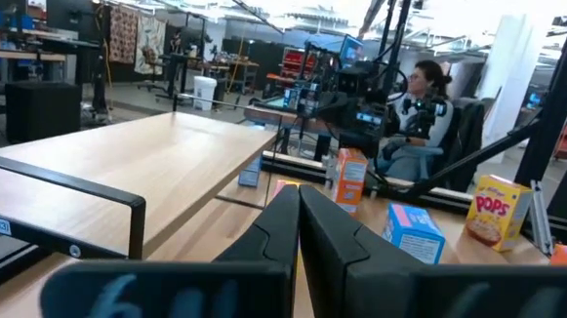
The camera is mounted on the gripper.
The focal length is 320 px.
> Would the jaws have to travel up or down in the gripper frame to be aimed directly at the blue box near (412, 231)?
down
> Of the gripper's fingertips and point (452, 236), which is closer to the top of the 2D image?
the gripper's fingertips
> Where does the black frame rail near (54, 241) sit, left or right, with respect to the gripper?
left
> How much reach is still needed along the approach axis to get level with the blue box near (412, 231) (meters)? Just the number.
0.176
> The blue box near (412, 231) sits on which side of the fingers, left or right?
right
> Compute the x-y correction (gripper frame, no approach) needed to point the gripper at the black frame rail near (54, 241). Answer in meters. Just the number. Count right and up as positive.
[-0.135, -0.058]
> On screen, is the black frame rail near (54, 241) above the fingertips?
no
